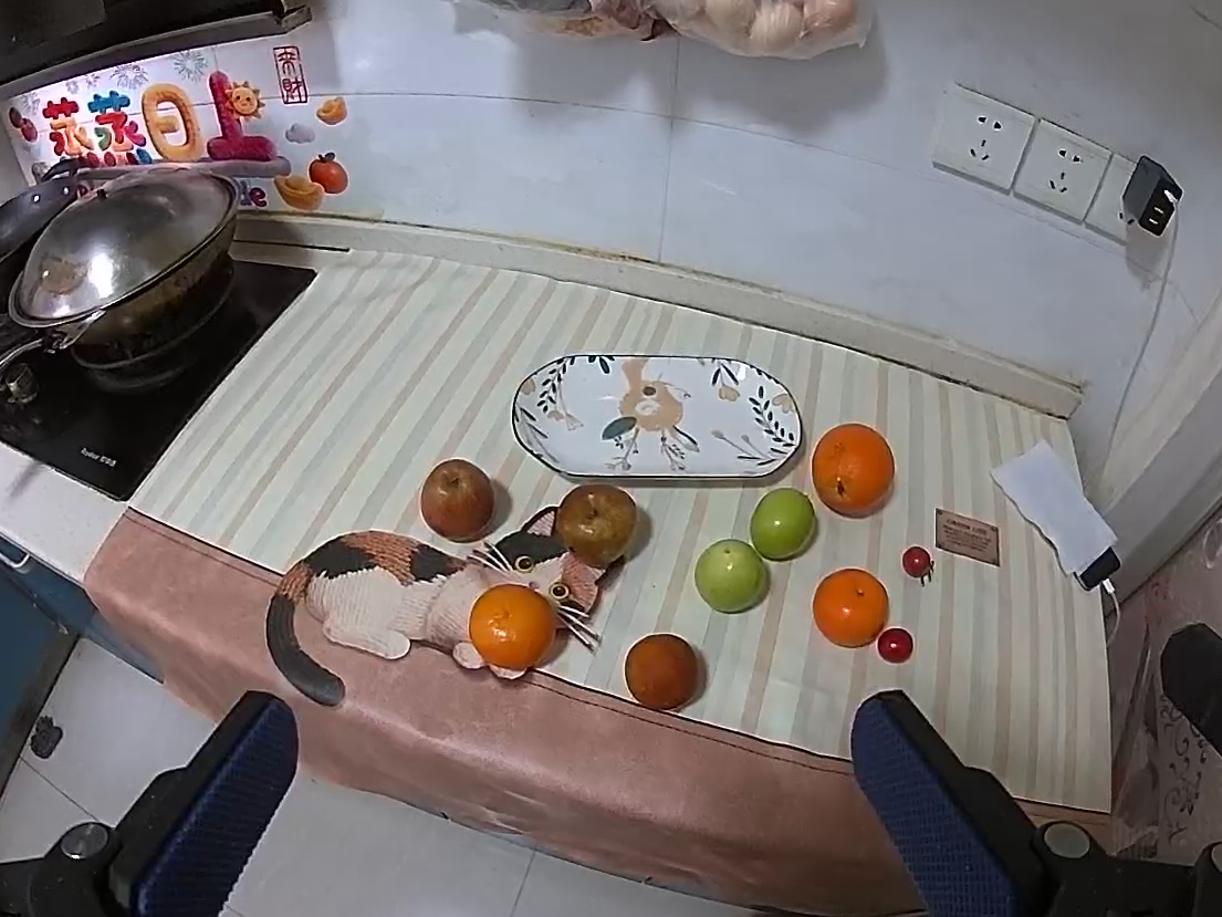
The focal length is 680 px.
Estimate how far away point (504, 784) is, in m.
0.478
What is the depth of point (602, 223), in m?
0.741
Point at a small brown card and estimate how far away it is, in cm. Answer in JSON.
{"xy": [956, 532], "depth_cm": 58.8}
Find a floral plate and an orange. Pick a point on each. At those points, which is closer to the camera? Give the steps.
Floral plate: at (691, 418), depth ≈ 66.1 cm
Orange: at (852, 603), depth ≈ 49.9 cm
Depths: 49.9 < 66.1
Closer: orange
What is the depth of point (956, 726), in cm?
47.3
